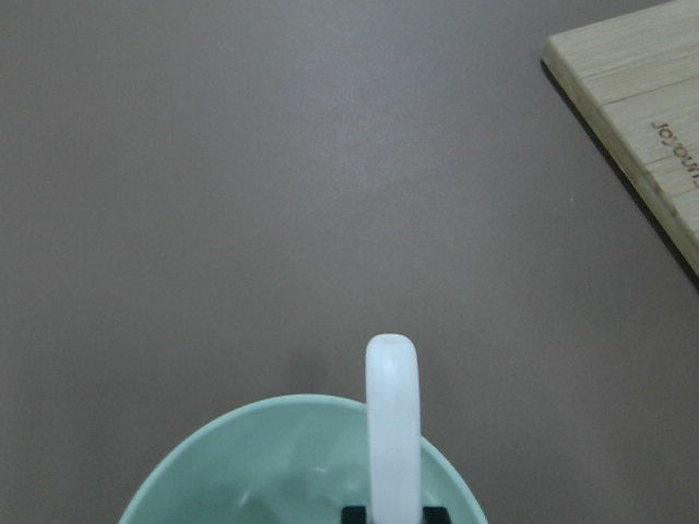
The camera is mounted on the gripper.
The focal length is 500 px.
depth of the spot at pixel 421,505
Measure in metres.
0.130 metres
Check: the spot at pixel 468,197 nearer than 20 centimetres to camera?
no
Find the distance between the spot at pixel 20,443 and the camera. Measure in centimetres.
23.9 centimetres
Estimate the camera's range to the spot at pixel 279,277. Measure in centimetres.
27.1 centimetres
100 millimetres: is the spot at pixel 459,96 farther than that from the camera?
yes
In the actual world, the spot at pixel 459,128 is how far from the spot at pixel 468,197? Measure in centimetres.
5.0 centimetres
